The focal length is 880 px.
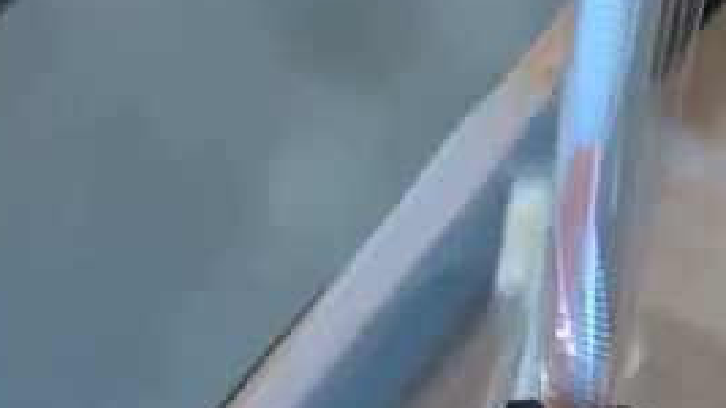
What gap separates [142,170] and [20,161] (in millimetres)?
215

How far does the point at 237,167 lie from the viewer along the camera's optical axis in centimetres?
139.0

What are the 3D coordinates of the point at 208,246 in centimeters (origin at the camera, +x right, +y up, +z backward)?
(-22.2, -6.5, -134.0)

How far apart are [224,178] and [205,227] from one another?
0.272 feet

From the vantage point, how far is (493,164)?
0.222 m

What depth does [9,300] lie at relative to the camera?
1.389m

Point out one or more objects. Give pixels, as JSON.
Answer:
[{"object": "shaft", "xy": [566, 368]}]

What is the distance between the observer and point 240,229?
133.9 cm

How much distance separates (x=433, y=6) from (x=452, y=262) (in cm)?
124.3

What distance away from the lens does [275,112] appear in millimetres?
1420

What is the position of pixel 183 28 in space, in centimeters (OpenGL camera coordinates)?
(-28.7, 28.3, -154.8)

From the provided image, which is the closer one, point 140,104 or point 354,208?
point 354,208

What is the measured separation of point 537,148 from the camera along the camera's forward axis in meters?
0.223

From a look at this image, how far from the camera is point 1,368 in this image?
1.340 meters

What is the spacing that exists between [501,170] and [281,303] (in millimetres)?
1061

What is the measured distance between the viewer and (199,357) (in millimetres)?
1260

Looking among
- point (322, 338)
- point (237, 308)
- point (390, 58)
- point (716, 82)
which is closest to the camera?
point (322, 338)

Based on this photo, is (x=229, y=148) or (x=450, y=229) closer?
(x=450, y=229)
